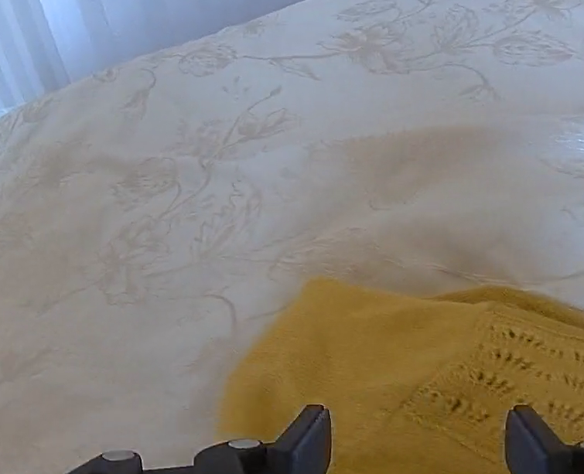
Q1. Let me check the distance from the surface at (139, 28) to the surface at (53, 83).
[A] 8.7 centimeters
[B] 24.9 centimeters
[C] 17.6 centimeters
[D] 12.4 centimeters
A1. B

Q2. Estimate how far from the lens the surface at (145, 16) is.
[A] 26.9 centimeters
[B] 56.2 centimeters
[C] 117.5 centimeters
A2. C

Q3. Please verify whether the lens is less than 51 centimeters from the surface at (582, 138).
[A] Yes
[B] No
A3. A

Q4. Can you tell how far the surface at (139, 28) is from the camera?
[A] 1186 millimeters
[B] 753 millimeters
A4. A

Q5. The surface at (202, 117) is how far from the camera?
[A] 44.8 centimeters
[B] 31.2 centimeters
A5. A

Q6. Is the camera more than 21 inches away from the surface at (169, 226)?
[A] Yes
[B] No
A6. B

